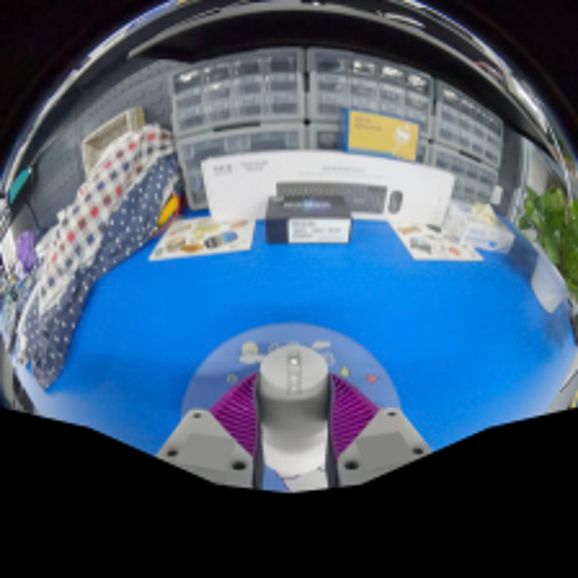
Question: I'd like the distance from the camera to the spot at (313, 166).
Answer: Roughly 36.9 centimeters.

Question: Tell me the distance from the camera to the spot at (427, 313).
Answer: Roughly 26.6 centimeters.

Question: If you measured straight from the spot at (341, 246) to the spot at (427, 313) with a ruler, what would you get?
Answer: Roughly 18.1 centimeters.

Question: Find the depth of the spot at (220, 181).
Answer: Roughly 38.7 centimeters.

